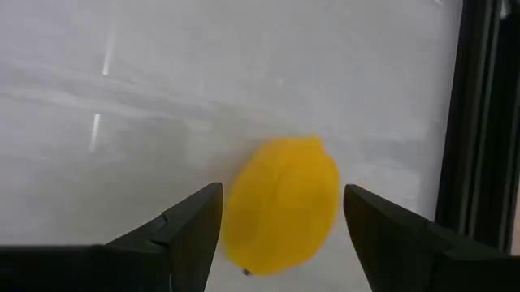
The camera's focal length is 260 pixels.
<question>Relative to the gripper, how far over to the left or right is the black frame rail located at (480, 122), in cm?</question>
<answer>Best guess: 17.2 centimetres right.</answer>
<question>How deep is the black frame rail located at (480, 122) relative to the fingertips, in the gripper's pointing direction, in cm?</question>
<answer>Close to 11.6 centimetres.</answer>
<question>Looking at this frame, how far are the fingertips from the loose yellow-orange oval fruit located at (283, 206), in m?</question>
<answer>It measures 0.012 metres.</answer>
